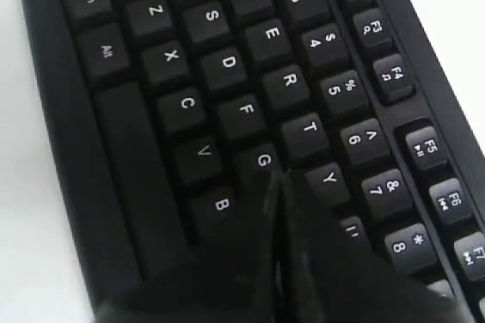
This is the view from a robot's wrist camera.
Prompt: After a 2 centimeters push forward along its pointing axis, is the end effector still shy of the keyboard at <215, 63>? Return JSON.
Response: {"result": true}

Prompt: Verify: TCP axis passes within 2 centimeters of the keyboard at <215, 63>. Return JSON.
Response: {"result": false}

